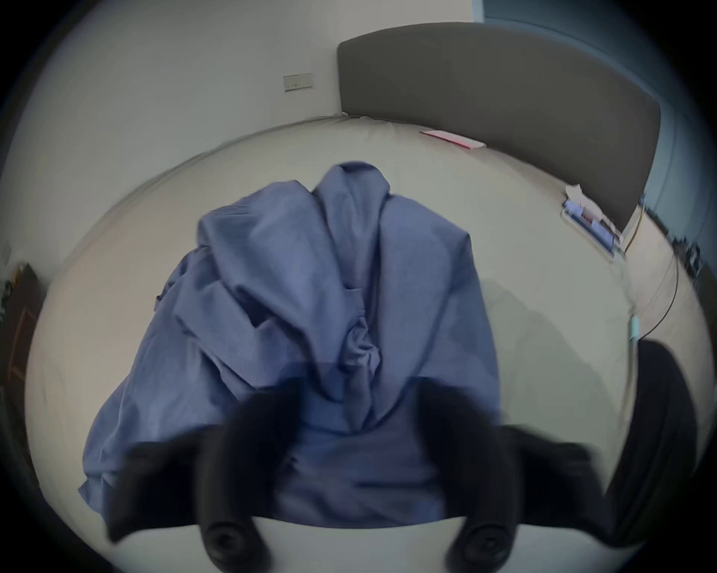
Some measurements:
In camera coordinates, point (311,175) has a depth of 33.8 centimetres.
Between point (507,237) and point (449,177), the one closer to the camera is point (507,237).
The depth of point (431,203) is 26.6 centimetres.
